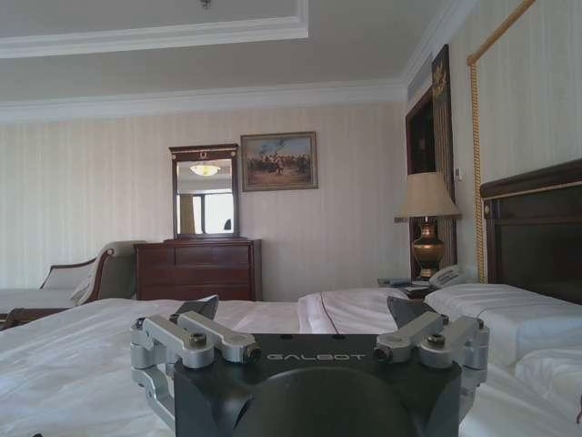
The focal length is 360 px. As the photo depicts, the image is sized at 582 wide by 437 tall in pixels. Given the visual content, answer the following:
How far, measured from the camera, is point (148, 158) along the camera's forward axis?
3.717m

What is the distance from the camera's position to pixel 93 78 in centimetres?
328.0

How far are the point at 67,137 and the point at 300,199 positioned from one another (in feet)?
8.426

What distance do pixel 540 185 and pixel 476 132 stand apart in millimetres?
735

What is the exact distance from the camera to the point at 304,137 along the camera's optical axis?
3619 mm

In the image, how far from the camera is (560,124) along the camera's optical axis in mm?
1368

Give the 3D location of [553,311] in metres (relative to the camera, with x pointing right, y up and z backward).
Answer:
(0.832, -0.284, -1.110)

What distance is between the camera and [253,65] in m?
3.145

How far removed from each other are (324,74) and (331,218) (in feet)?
4.556

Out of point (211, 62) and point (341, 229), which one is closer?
point (211, 62)

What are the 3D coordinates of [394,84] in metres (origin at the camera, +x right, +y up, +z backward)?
(1.063, 1.368, -3.550)

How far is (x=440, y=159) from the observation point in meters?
2.603

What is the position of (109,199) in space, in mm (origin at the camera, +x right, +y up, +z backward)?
(-1870, 225, -3730)

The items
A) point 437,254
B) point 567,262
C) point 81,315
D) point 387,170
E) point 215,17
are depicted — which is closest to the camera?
point 567,262

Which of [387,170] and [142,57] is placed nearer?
[142,57]

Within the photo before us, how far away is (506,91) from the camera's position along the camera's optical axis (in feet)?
5.667

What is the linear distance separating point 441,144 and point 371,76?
4.142 ft

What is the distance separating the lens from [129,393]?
0.798 metres

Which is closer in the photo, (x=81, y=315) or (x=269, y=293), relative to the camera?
(x=81, y=315)

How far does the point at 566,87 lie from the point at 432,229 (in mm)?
1136

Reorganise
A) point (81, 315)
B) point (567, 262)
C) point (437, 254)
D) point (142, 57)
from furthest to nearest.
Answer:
point (142, 57) > point (437, 254) > point (81, 315) > point (567, 262)

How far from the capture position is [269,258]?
142.52 inches

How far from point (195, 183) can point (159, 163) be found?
1.491ft
